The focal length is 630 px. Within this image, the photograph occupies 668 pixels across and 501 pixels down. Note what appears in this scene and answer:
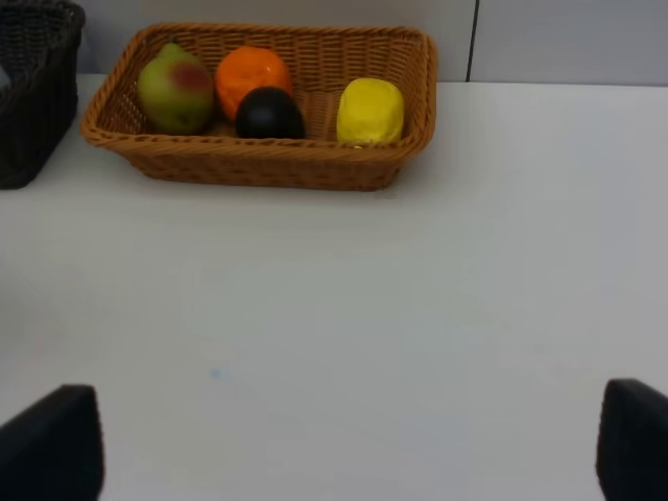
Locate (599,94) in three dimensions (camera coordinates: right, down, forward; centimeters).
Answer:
(26.6, -16.0, 63.3)

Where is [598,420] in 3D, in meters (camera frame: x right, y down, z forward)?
(0.166, 0.103, 0.397)

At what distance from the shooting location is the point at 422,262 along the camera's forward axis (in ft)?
1.619

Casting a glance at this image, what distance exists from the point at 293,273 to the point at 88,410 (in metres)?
0.379

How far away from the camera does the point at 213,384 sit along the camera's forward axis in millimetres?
428

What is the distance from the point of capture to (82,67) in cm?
69.7

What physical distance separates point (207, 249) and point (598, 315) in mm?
302

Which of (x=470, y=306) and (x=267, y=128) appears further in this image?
(x=267, y=128)

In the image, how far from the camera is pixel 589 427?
39.4 centimetres

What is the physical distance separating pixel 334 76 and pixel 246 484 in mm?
409

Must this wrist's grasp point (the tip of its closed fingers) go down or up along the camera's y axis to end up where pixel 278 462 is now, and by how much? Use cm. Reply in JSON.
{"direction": "down", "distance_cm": 9.7}

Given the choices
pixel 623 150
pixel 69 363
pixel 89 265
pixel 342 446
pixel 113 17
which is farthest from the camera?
pixel 113 17

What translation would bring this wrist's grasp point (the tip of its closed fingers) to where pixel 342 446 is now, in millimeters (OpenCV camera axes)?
(2, 88, 273)

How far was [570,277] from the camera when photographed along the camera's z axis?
47.6cm

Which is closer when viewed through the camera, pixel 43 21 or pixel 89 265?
pixel 89 265

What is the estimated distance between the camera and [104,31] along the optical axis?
66.2 centimetres

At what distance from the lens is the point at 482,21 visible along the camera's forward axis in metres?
0.610

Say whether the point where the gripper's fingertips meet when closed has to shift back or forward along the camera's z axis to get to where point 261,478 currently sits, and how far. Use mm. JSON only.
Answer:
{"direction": "forward", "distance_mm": 262}

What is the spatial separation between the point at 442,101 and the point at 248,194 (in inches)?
8.93

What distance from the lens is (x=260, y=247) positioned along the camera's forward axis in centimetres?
51.3

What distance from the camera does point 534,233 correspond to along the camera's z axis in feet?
1.669

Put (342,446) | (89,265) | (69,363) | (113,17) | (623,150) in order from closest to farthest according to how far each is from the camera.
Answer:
(342,446) → (69,363) → (89,265) → (623,150) → (113,17)

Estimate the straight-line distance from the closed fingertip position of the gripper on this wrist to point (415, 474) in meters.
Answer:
0.282

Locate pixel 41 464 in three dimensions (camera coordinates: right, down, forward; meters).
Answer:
(-0.045, 0.032, 0.097)

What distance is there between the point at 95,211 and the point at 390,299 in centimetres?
27.4

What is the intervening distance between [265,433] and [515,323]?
0.191 metres
